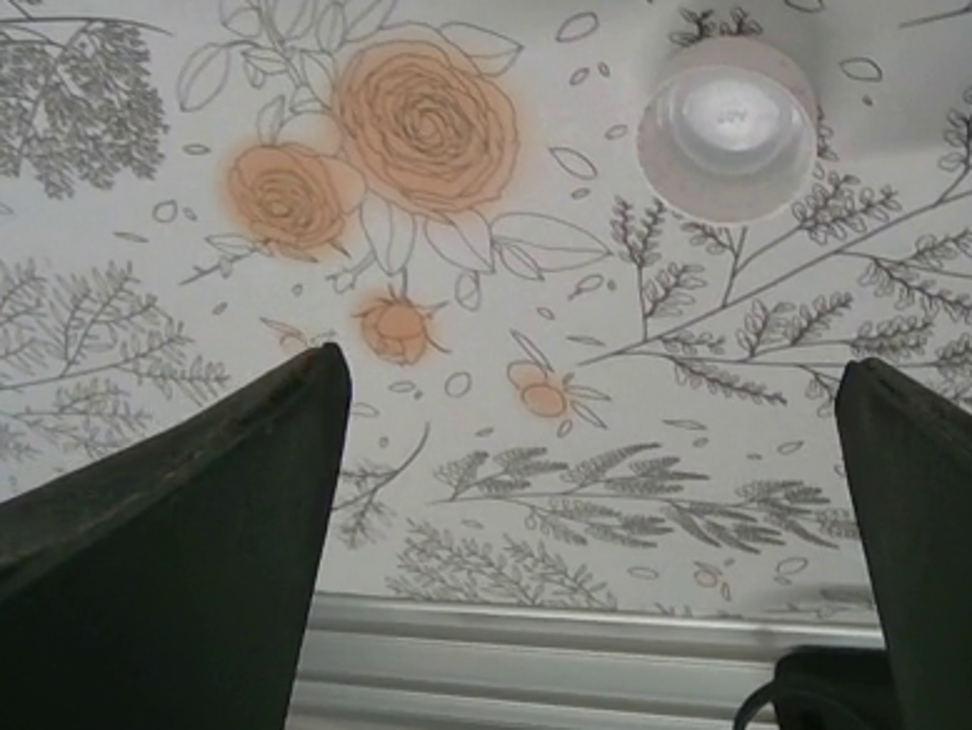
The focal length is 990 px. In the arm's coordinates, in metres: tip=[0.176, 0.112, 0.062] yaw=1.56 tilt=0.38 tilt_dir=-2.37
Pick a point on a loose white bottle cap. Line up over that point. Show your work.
Loose white bottle cap: pixel (728, 131)
Where the gripper would land: (667, 195)
Offset right in the picture ≈ 0.012 m
Offset up in the picture ≈ 0.018 m
Picture right, in the arm's axes = (cos(yaw), sin(yaw)) = (cos(1.56), sin(1.56)) = (0.011, 1.000)
Picture up, in the arm's axes = (-sin(yaw), cos(yaw)) = (-1.000, 0.011)
Move = offset right × picture right + offset up × picture up = 0.012 × (0.011, 1.000) + 0.018 × (-1.000, 0.011) = (-0.018, 0.012) m
Target = tip + move = (0.176, 0.112) + (-0.018, 0.012) = (0.158, 0.124) m
Length of the move = √((-0.018)² + 0.012²) = 0.022 m
Lined up to begin with (within 0.02 m)? 0.022 ≥ 0.02, so no
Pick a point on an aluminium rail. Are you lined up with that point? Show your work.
Aluminium rail: pixel (550, 651)
Where the gripper would land: (667, 195)
Offset right in the picture ≈ -0.029 m
Offset up in the picture ≈ -0.162 m
Picture right, in the arm's axes = (cos(yaw), sin(yaw)) = (cos(1.56), sin(1.56)) = (0.011, 1.000)
Picture up, in the arm's axes = (-sin(yaw), cos(yaw)) = (-1.000, 0.011)
Move = offset right × picture right + offset up × picture up = -0.029 × (0.011, 1.000) + (-0.162) × (-1.000, 0.011) = (0.162, -0.031) m
Target = tip + move = (0.176, 0.112) + (0.162, -0.031) = (0.338, 0.081) m
Length of the move = √(0.162² + (-0.031)²) = 0.165 m
Lined up (within 0.02 m)? 0.165 ≥ 0.02, so no
